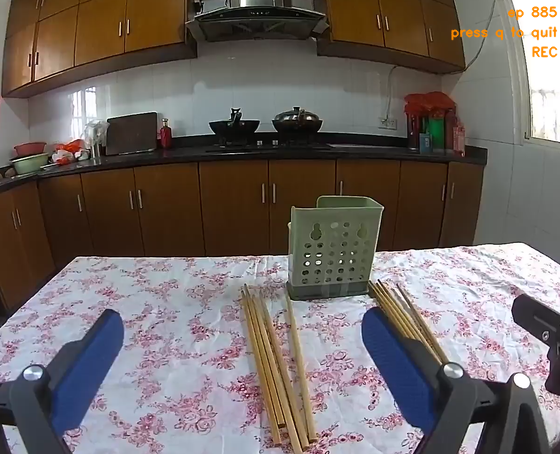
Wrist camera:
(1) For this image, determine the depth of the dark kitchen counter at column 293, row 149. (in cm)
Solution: About 154.5cm.
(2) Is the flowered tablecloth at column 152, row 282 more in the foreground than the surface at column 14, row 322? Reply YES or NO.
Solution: NO.
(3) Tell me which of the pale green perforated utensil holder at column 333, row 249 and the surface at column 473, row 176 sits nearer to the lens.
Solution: The pale green perforated utensil holder at column 333, row 249.
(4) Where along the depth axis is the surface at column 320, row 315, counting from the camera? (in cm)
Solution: About 38.5cm.
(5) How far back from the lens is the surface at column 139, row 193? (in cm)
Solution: About 147.7cm.
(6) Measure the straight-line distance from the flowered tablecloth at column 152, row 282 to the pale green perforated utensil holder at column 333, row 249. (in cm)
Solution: About 30.3cm.
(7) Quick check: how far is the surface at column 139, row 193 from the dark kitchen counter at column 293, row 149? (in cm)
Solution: About 89.6cm.
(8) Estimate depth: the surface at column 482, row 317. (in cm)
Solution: About 35.0cm.
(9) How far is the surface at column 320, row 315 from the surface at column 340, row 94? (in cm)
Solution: About 196.9cm.
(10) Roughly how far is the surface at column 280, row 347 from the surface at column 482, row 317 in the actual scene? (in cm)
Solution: About 31.8cm.
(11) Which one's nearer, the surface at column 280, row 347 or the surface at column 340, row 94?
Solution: The surface at column 280, row 347.
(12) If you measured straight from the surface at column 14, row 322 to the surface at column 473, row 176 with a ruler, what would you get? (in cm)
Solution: About 228.2cm.
